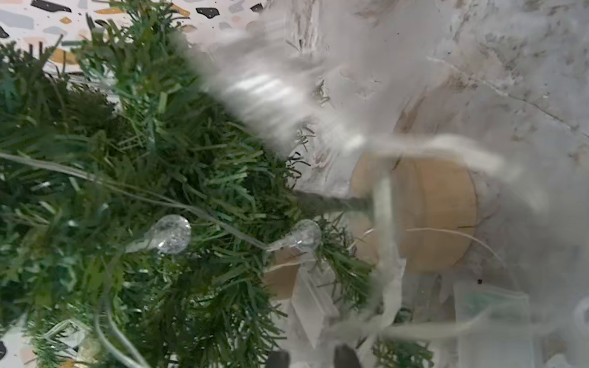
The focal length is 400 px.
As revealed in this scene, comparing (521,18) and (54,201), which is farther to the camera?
(521,18)

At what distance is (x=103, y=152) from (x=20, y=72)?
4.6 centimetres

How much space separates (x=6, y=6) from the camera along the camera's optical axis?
677mm

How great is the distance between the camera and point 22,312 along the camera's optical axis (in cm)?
19.7

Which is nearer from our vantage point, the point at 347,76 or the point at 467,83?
the point at 467,83

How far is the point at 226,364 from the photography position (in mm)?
239

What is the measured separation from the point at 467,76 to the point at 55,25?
0.747 metres

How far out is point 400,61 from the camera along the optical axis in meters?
0.352

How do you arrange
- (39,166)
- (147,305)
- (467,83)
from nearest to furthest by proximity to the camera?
(39,166) < (147,305) < (467,83)

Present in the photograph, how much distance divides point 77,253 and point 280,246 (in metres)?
0.100

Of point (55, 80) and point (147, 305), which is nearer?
point (55, 80)

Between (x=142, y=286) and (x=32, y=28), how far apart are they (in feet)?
2.350

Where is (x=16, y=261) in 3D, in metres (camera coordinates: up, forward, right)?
(-0.030, 0.181, -0.119)

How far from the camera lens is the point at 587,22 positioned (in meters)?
0.209

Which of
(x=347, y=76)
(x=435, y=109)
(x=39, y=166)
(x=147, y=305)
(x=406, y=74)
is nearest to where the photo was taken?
(x=39, y=166)

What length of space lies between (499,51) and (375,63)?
0.143 meters

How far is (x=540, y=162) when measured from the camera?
9.34 inches

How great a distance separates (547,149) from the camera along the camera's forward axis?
0.232 m

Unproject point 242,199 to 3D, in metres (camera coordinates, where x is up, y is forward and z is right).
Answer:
(-0.006, 0.212, -0.026)

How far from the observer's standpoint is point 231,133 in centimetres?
20.3

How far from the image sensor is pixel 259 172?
0.708ft

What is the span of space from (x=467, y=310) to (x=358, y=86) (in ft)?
0.743

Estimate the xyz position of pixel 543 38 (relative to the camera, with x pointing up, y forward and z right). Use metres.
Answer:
(0.084, 0.232, 0.154)
